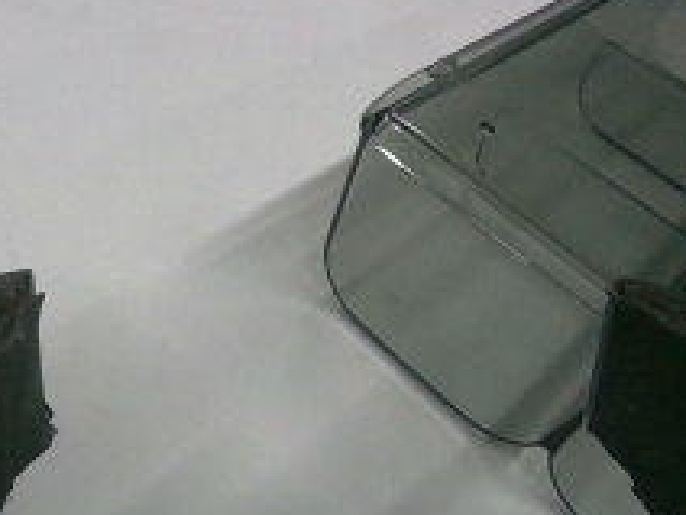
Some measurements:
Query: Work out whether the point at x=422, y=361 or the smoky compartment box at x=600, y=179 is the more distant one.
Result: The smoky compartment box at x=600, y=179.
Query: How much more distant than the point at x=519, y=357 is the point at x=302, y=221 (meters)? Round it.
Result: 0.05 m.
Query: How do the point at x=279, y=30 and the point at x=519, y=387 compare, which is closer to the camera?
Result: The point at x=519, y=387.
